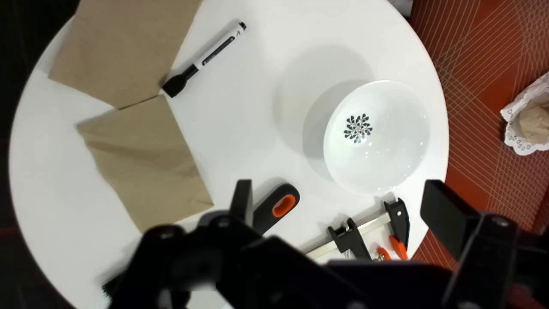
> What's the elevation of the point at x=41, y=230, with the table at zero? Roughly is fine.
0 inches
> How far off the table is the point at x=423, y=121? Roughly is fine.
2 inches
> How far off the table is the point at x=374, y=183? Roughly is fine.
2 inches
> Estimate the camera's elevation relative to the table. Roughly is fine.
16 inches
